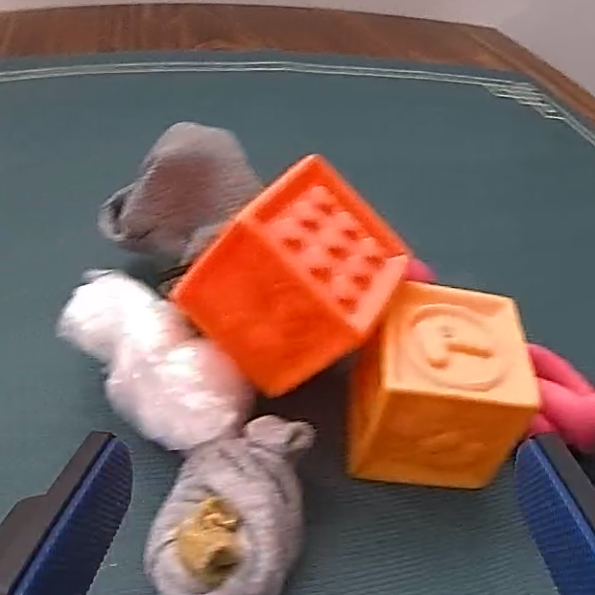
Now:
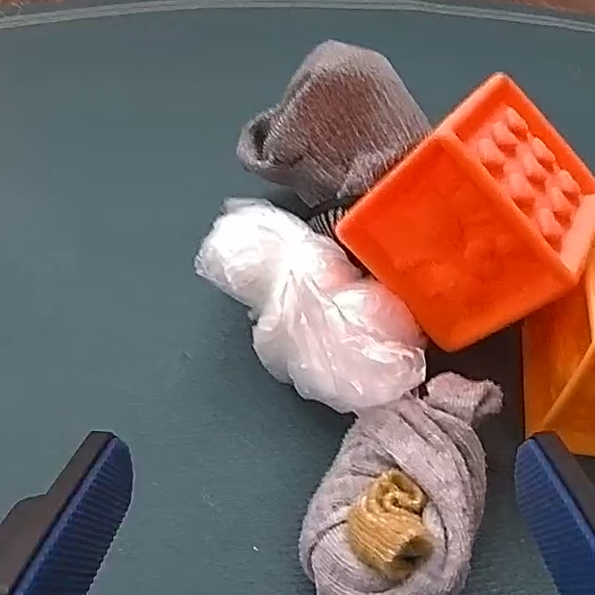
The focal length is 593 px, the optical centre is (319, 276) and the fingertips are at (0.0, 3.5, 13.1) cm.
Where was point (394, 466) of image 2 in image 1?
[213, 493]
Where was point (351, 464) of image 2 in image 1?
[182, 493]
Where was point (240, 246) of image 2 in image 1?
[92, 312]
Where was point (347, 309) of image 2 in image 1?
[178, 364]
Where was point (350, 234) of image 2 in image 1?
[183, 300]
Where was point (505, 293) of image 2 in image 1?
[310, 347]
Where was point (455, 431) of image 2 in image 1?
[268, 463]
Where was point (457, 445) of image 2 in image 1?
[269, 475]
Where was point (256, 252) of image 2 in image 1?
[105, 317]
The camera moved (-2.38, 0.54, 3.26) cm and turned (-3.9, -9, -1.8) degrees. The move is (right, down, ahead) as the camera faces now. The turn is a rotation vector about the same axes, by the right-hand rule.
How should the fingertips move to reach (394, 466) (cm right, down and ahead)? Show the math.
Same point in image 1: (213, 493)
Lens distortion: too large to triangulate
Depth ~ 13.4 cm
Right of the camera ~ 1.8 cm
Down from the camera ~ 4.5 cm
Offset = (right, down, depth) - fingertips = (1.8, 4.5, 13.4) - (0.0, 3.5, 13.1) = (1.8, 1.0, 0.3) cm
Would the fingertips close on that exact spot? maybe
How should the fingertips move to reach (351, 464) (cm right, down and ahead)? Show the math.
Same point in image 1: (182, 493)
Lens distortion: too large to triangulate
Depth ~ 13.9 cm
Right of the camera ~ 0.8 cm
Down from the camera ~ 4.6 cm
Offset = (right, down, depth) - fingertips = (0.8, 4.6, 13.9) - (0.0, 3.5, 13.1) = (0.8, 1.1, 0.8) cm
Would the fingertips close on that exact spot? maybe
